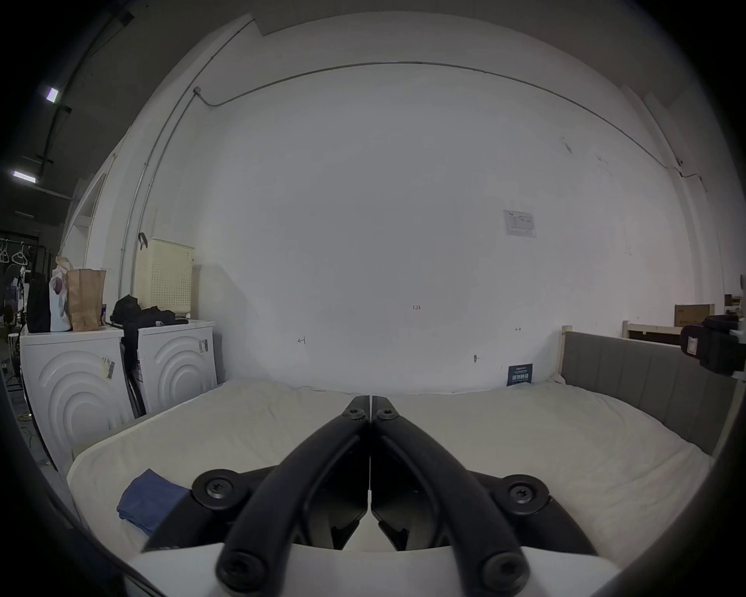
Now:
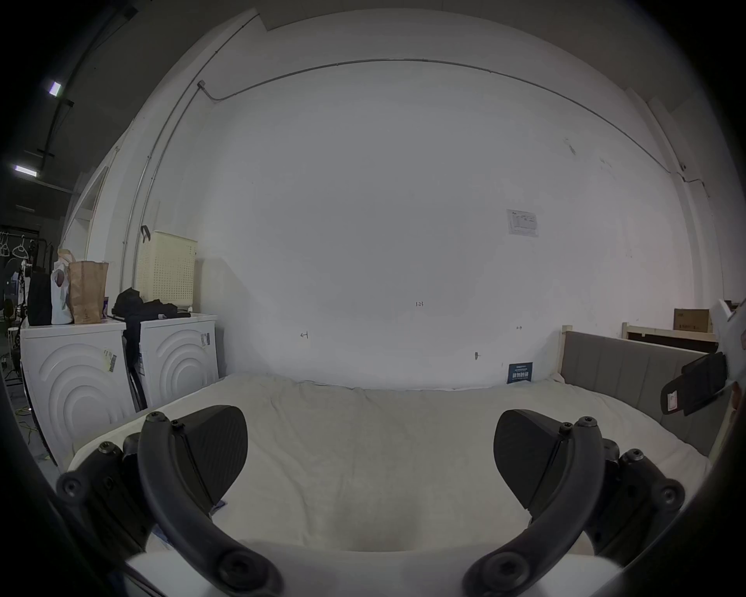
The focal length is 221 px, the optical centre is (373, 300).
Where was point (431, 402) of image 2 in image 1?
[429, 407]
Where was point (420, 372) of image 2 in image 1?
[419, 376]
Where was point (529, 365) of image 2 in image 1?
[529, 367]
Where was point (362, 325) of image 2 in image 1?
[359, 330]
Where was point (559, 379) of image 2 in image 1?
[560, 380]
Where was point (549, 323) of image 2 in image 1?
[549, 324]
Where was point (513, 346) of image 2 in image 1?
[512, 348]
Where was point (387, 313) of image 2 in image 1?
[384, 317]
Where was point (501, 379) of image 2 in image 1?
[501, 382]
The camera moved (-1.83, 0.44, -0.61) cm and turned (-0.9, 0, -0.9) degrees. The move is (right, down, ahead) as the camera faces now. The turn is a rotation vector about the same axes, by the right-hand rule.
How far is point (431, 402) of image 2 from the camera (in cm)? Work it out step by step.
Same point in image 1: (429, 407)
Lens distortion: too large to triangulate
Estimated depth ~ 92.4 cm
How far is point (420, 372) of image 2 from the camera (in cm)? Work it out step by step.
Same point in image 1: (419, 376)
Lens distortion: small
Without the rotation = (419, 376) rotated by (0.9, 0, 0.9) degrees = (418, 373)
Parallax in x = 418 - 420 = -2 px, too small to triangulate
Estimated depth ~ 115.9 cm
